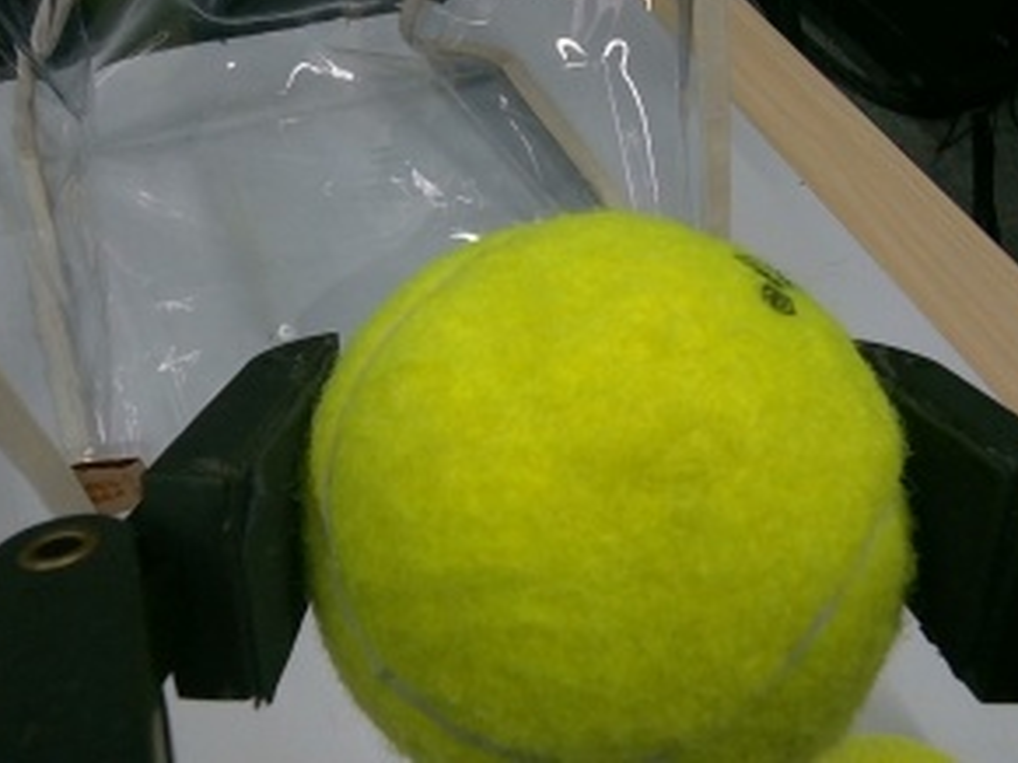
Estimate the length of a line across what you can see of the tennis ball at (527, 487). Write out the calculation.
True size ~ 5.8 cm
Edge pixels: (305, 491), (896, 481)
Size in pixels = sqrt((896 - 305)**2 + (491 - 481)**2) = 591 px
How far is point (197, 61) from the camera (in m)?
0.391
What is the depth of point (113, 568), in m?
0.061
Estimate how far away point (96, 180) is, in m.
0.347
